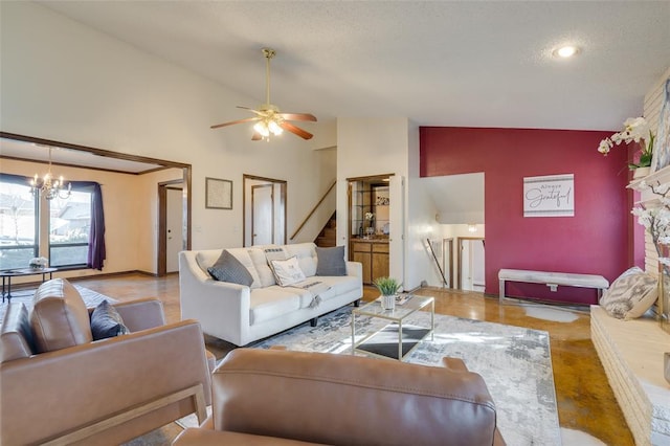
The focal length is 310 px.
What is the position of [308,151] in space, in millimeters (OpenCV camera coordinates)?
(-594, -1596, 6945)

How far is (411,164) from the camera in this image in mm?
5348

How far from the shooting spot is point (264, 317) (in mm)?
2879

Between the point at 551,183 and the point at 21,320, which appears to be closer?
the point at 21,320

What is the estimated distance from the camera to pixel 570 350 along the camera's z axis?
9.54ft

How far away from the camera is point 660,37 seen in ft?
6.54

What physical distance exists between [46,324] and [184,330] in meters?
0.57

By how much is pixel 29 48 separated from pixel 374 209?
17.1 feet

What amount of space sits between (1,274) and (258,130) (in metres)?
4.48

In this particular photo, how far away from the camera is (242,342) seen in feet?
8.89

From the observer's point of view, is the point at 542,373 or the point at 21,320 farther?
the point at 542,373

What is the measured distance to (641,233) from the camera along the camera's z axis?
3762mm

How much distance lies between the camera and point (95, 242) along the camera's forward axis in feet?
21.8

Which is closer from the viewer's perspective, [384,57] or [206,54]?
[384,57]

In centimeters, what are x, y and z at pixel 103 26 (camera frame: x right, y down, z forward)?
(-270, -229, 364)

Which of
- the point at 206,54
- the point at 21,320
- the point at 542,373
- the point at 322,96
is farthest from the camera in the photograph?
the point at 322,96

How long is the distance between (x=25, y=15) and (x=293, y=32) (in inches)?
112

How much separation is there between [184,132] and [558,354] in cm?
532

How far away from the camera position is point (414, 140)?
5.45 m

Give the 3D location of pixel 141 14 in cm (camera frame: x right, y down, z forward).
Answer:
(-200, -216, 323)

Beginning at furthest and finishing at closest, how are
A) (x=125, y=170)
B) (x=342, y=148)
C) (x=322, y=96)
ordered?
(x=125, y=170) → (x=342, y=148) → (x=322, y=96)

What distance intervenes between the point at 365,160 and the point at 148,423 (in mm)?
4883

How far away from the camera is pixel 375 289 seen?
5496mm
